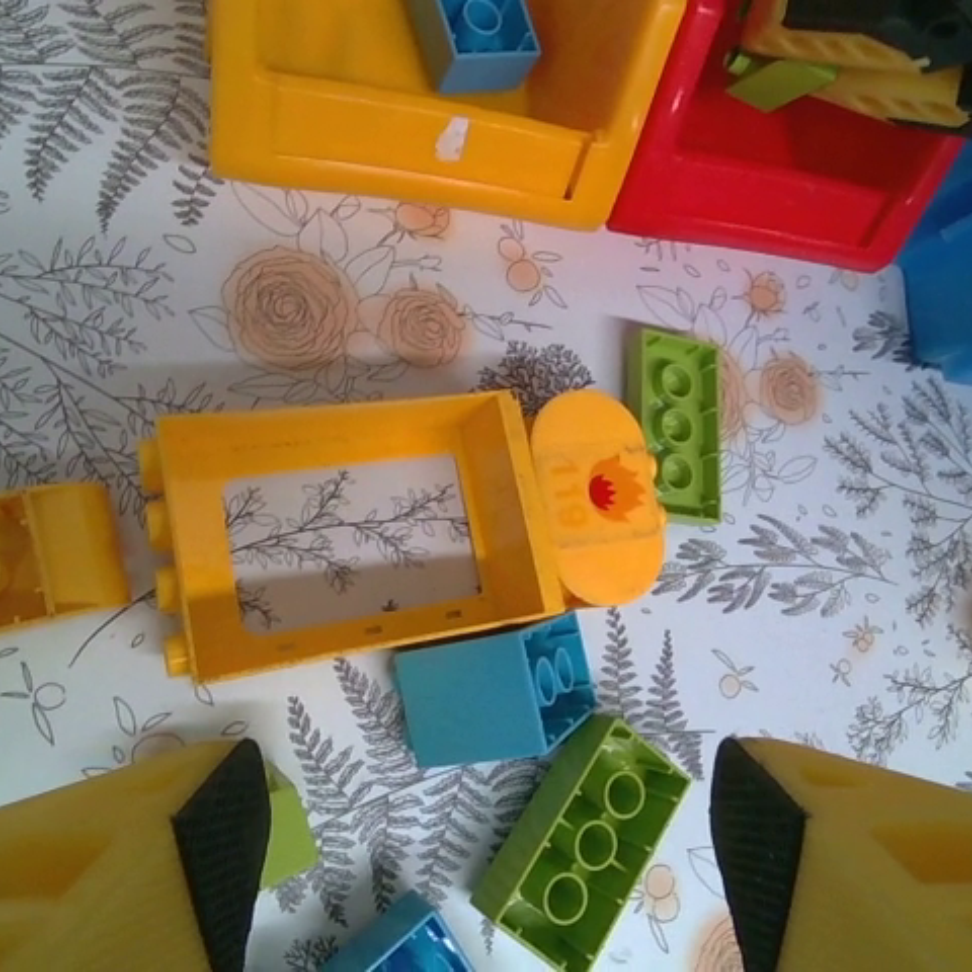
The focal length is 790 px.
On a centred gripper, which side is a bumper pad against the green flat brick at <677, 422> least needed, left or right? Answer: left
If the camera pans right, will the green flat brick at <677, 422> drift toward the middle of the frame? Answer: yes
